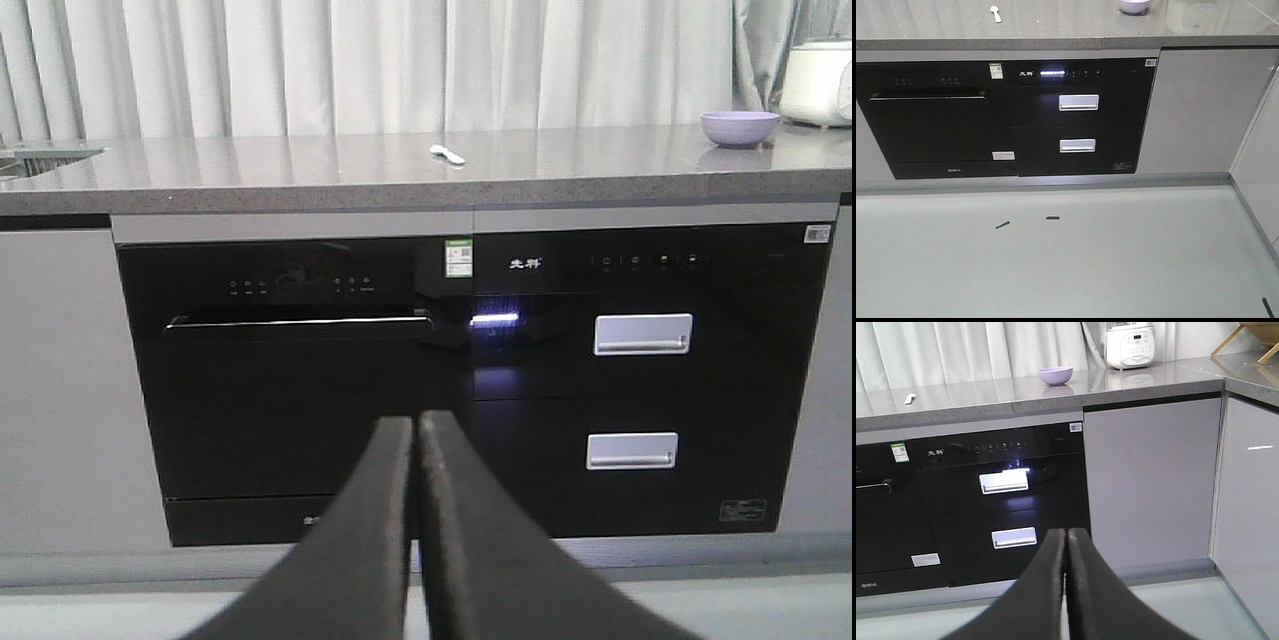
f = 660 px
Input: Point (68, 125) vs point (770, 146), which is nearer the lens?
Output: point (770, 146)
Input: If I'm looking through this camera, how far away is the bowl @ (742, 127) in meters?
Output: 1.18
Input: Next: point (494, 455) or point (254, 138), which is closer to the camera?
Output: point (494, 455)
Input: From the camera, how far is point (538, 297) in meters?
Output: 1.11
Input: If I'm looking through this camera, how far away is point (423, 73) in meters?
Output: 1.57
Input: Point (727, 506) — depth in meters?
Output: 1.26
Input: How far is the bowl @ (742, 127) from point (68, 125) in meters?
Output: 1.49
